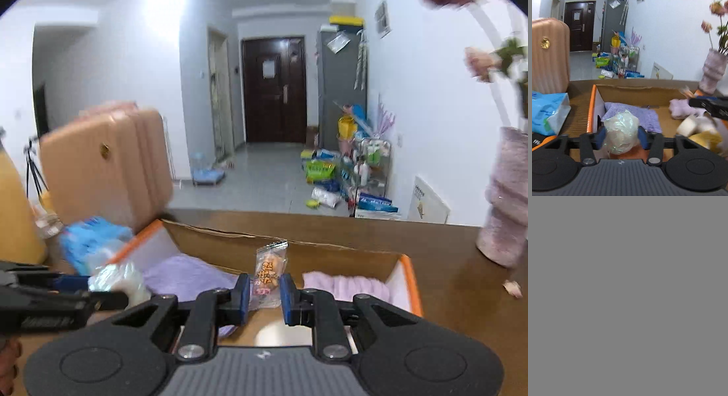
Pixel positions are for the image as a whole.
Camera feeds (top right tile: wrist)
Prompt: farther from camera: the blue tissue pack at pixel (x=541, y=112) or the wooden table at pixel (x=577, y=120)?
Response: It's the wooden table.

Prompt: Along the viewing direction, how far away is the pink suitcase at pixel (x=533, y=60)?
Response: I'd say 19.4 cm.

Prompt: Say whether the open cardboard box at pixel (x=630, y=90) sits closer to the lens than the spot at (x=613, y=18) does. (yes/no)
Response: yes

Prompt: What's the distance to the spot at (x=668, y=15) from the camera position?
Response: It's about 100.0 cm away.

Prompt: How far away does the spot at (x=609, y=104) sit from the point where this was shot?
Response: It's about 25.9 cm away.

